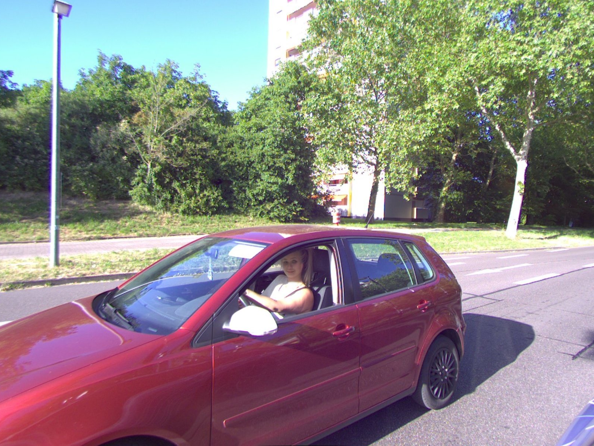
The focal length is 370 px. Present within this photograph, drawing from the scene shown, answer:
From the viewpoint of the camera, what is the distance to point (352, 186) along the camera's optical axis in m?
48.2

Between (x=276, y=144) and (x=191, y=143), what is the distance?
17.7 ft

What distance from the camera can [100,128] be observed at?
21218 mm

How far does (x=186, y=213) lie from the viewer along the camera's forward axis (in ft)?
64.6

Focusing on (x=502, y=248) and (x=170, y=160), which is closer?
(x=502, y=248)

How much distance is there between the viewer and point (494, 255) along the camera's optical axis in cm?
1523

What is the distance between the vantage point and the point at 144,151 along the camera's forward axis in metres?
20.9

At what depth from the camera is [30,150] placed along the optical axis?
18.3 metres

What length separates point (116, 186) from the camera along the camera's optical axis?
19.6m

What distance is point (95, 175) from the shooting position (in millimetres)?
18960

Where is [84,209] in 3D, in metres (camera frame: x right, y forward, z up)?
(-10.03, 17.65, 0.61)

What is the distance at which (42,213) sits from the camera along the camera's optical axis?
16538 mm

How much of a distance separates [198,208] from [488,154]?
34242 millimetres

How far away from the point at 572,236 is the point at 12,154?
34.5 metres

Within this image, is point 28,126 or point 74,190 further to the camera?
point 28,126

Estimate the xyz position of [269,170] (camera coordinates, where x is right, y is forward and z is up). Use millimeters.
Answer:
(-1651, 22311, 3062)

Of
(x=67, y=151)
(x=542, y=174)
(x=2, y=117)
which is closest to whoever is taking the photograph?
(x=67, y=151)

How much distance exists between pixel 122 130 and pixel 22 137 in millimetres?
4528

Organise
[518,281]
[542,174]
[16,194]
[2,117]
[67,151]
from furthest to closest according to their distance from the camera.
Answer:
[542,174], [2,117], [67,151], [16,194], [518,281]

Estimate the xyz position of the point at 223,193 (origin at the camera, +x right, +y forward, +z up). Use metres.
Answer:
(-4.43, 22.26, 1.70)

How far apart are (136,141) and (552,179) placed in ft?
167

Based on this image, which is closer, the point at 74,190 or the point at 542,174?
the point at 74,190

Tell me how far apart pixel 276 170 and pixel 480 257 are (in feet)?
42.1
